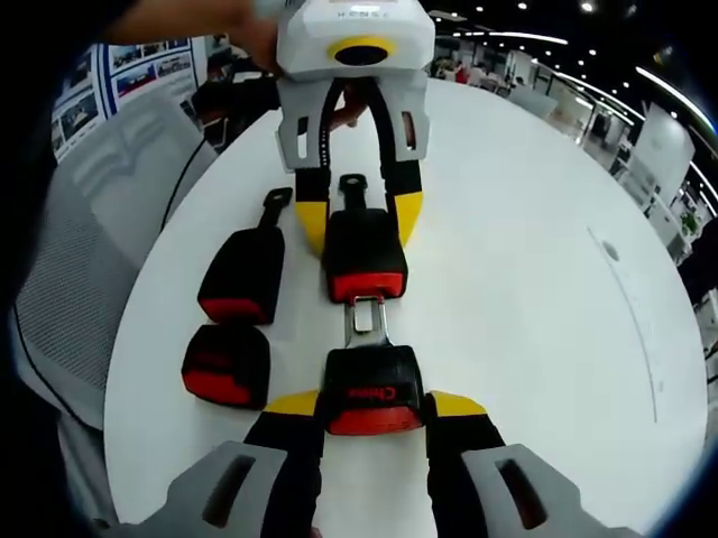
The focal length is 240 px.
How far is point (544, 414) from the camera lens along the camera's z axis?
0.112 meters

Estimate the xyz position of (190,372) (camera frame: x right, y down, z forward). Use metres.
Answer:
(-0.098, 0.052, 0.097)

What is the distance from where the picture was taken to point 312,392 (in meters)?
0.096

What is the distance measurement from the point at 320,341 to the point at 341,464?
0.260 feet

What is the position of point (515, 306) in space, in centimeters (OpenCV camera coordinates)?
(11.9, 2.3, 16.3)

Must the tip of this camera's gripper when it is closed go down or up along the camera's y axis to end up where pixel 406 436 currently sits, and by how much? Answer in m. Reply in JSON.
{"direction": "down", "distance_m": 0.029}

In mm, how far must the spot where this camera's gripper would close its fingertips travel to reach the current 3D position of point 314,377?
36

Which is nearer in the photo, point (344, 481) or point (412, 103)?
point (344, 481)

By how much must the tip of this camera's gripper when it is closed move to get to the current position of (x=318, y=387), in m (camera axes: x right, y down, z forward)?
(-0.033, 0.003, 0.004)

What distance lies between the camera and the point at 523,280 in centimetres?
17.7

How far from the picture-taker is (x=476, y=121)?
0.459m

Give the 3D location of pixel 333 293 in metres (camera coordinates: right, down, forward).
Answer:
(-0.021, 0.010, 0.152)

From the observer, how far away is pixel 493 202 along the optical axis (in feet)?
0.792

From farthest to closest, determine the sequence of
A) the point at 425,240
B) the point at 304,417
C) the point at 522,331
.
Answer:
the point at 425,240 → the point at 522,331 → the point at 304,417

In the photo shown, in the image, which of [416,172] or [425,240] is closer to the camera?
[416,172]

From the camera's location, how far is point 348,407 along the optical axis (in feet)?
0.318

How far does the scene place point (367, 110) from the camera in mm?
432

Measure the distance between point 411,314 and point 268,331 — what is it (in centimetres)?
9.8

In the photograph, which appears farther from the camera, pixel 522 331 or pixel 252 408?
pixel 522 331

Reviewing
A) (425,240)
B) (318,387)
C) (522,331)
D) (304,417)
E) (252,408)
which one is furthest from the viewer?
(425,240)

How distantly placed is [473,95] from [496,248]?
3.496ft

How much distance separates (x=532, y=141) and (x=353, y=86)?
1.946ft

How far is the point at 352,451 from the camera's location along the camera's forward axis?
0.108 metres

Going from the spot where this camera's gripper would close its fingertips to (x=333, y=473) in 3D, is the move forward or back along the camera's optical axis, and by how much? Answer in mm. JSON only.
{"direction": "back", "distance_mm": 26}

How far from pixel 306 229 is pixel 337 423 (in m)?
0.123

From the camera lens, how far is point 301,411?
0.263 ft

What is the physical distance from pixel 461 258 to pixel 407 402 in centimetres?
13.3
